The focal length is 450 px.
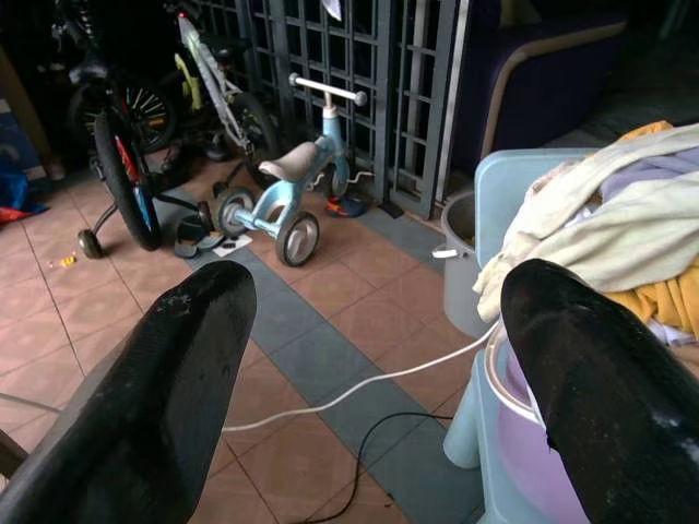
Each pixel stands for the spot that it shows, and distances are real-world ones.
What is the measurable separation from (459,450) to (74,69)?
1.441m

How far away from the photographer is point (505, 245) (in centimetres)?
53.4

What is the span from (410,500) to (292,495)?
0.236 meters

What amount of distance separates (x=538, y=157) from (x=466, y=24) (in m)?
0.907

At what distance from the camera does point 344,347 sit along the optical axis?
3.798 feet

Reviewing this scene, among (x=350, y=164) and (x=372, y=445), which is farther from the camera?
(x=350, y=164)

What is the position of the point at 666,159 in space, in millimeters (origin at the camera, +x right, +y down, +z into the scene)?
(278, -88, 399)

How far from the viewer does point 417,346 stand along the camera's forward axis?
115.5 cm

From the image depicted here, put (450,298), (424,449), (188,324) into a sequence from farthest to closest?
(450,298)
(424,449)
(188,324)

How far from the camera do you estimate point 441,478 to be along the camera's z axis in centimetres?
91.3

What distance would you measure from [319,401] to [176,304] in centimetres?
102.5

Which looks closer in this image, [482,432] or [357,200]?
[482,432]

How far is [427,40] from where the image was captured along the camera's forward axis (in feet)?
4.288

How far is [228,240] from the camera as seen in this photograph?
1.500 metres

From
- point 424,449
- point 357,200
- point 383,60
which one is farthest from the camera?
point 357,200

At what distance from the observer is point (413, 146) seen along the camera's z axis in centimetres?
149.7

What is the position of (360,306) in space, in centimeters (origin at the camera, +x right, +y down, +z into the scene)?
(2.0, 13.3, 126.8)

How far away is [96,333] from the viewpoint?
120.4 cm

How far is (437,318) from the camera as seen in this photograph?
1.226 m

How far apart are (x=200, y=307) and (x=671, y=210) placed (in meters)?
0.382

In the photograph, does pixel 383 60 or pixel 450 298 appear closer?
pixel 450 298

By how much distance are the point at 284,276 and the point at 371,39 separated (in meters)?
0.771

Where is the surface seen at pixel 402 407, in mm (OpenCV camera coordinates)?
(111, 341, 1027)
